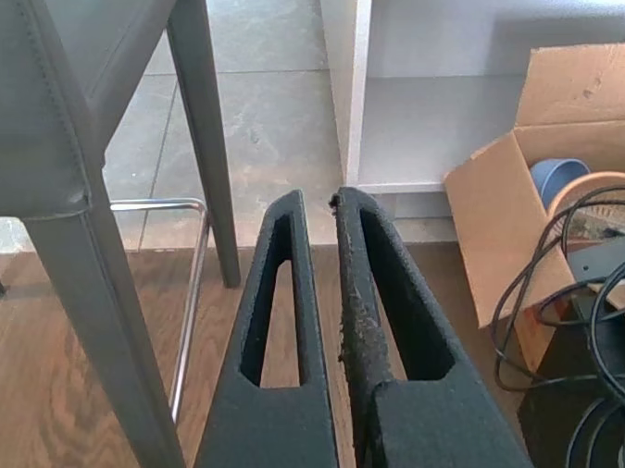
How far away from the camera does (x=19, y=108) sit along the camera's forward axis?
0.837ft

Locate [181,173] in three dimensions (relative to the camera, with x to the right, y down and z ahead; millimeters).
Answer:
(-247, -111, 1089)

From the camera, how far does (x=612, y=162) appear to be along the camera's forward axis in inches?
35.09

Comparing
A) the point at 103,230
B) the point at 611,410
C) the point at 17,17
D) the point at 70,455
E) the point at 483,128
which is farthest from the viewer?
the point at 483,128

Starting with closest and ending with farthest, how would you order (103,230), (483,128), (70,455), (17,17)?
(17,17) → (103,230) → (70,455) → (483,128)

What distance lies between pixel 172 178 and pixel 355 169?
37.2 cm

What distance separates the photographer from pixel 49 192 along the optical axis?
0.948 feet

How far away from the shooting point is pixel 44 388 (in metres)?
0.780

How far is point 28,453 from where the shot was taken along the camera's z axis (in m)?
0.733

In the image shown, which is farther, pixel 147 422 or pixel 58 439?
pixel 58 439

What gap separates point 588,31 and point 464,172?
436 mm

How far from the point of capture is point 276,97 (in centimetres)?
128.5

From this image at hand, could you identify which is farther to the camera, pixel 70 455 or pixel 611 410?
pixel 70 455

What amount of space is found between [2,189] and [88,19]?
16.4 cm

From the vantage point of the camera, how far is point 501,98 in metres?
1.077

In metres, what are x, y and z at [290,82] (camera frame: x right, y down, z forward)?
(-0.057, -0.336, 1.323)

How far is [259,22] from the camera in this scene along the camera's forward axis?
58.65 inches

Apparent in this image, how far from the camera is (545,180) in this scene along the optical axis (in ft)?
2.705

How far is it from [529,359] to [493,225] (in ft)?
0.555

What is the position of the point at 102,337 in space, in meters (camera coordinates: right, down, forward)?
(-0.136, 0.066, 0.374)

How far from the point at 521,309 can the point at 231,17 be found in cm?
114.0

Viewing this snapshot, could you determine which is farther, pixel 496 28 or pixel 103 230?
pixel 496 28

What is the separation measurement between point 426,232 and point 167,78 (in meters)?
0.704
